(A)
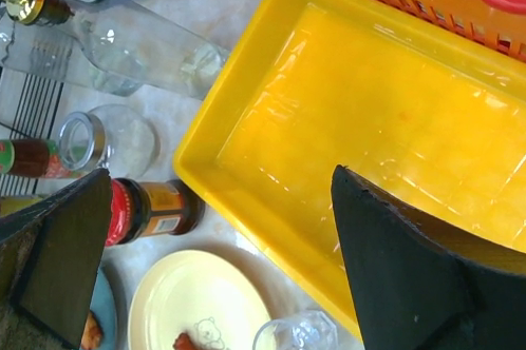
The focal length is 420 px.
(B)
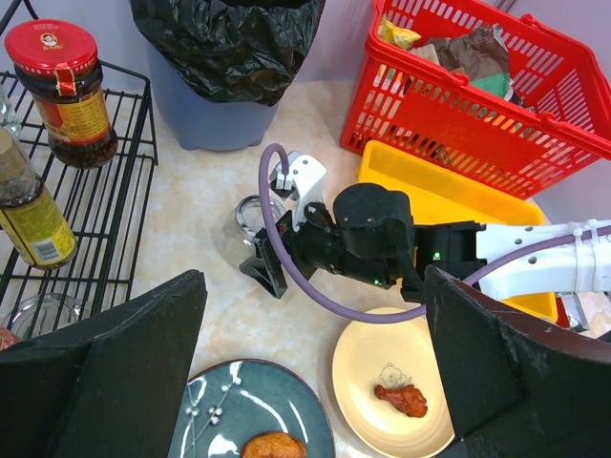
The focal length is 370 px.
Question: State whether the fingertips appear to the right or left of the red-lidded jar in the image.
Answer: right

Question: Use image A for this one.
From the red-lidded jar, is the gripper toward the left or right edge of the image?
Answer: right

